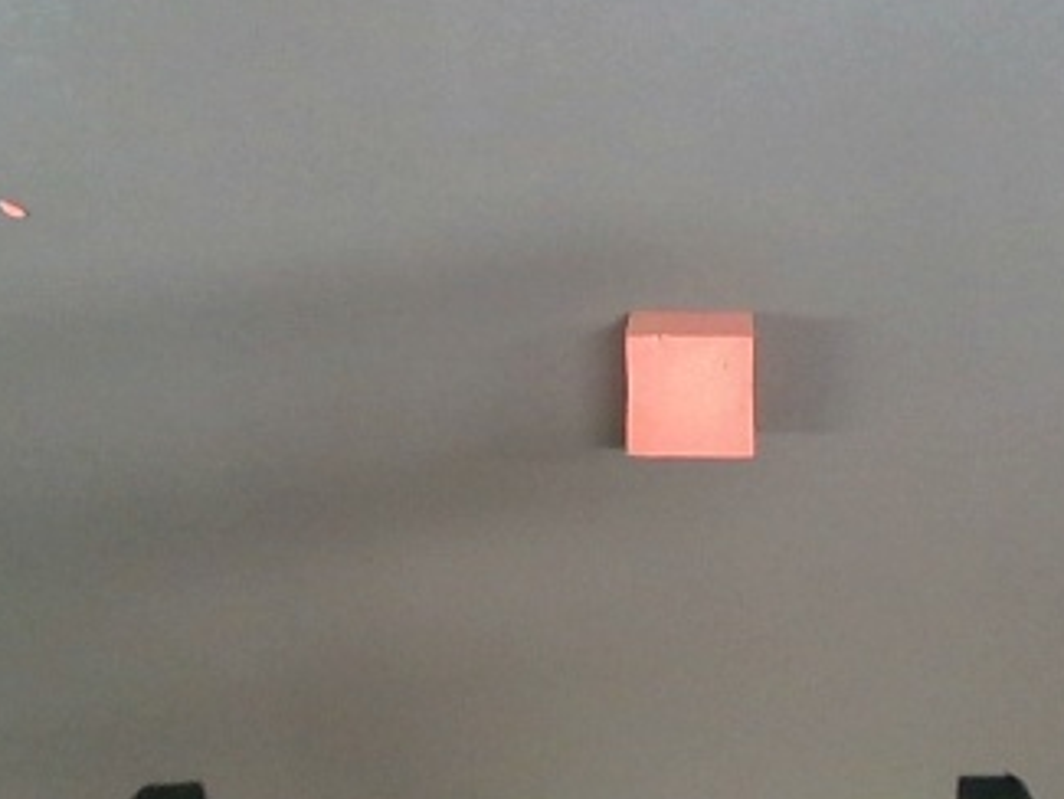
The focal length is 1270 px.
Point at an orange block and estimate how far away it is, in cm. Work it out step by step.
Location: (685, 361)
Endpoints: (690, 312), (690, 456)
Size in pixels = 456 - 312 = 144 px
Actual size ≈ 7.1 cm
Distance from the camera = focal length × actual size / size in pixels = 1270 × 7.1 / 144 = 62.6 cm
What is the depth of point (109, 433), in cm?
68.6
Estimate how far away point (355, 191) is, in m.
0.651
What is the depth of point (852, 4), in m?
0.621
